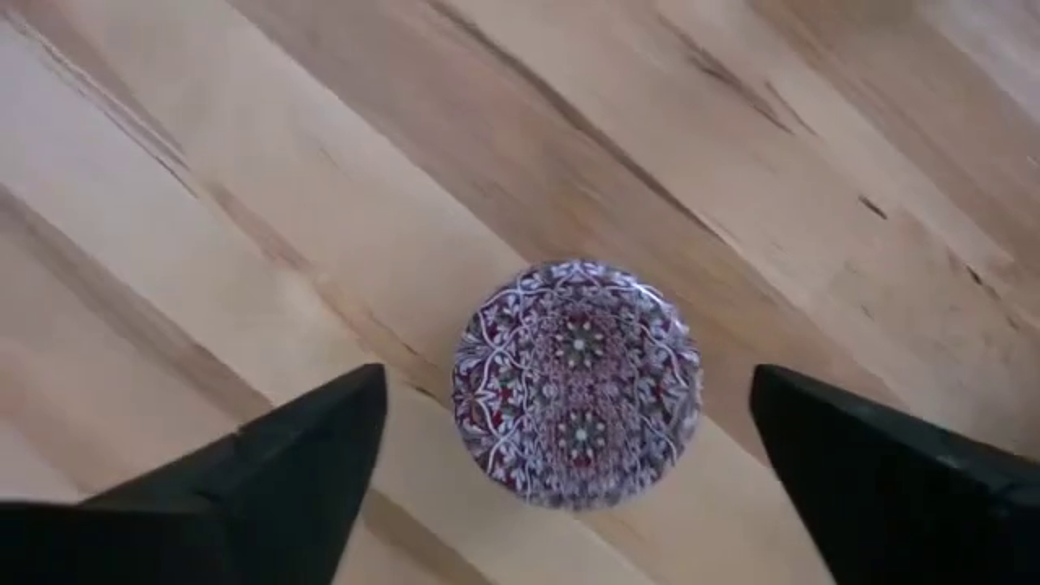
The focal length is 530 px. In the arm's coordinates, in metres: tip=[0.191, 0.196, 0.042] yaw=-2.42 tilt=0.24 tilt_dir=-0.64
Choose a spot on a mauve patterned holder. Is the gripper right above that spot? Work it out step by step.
Mauve patterned holder: at (577, 385)
Where the gripper would land: (576, 366)
Gap right in the image ≈ 0.000 m
Gap up in the image ≈ -0.004 m
Image right, in the arm's axes = (cos(yaw), sin(yaw)) = (cos(-2.42), sin(-2.42)) = (-0.751, -0.661)
Image up, in the arm's axes = (-sin(yaw), cos(yaw)) = (0.661, -0.751)
Move = gap right × image right + gap up × image up = 0.000 × (-0.751, -0.661) + (-0.004) × (0.661, -0.751) = (-0.003, 0.003) m
Goal = tip + move = (0.191, 0.196) + (-0.003, 0.003) = (0.188, 0.199) m
Distance to move = √((-0.003)² + 0.003²) = 0.004 m
Lined up (within 0.02 m)? 0.004 < 0.02, so yes
